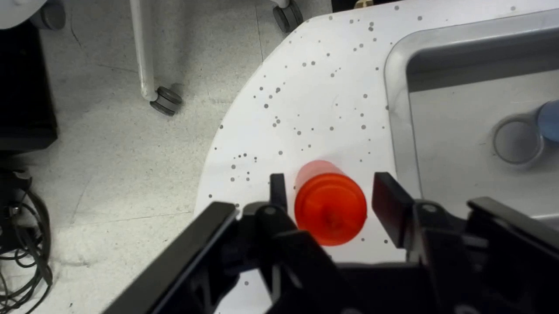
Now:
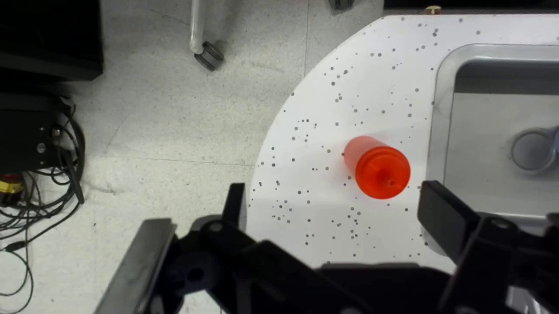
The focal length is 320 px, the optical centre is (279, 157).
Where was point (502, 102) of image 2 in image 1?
[469, 93]
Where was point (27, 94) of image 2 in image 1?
out of view
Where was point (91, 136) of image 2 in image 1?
[54, 207]
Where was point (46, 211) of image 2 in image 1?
[15, 300]
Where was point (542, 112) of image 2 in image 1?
[516, 96]
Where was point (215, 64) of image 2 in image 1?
[173, 108]
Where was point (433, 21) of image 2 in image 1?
[366, 14]
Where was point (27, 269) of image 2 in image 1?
out of view
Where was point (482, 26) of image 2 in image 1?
[423, 10]
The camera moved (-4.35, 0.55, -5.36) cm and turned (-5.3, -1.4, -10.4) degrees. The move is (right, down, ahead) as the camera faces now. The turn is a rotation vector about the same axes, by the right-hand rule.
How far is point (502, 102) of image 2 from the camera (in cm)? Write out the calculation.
Same point in image 1: (469, 93)
Lens distortion: small
Corrected for the turn = (469, 93) rotated by (5.3, 1.4, 10.4) degrees = (495, 98)
Shift in x = 495 - 502 = -7 px, too small to triangulate
Depth by eye ≈ 33.2 cm
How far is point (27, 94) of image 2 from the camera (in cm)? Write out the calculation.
Same point in image 1: out of view, so can't triangulate
Depth by eye ≈ 79.9 cm
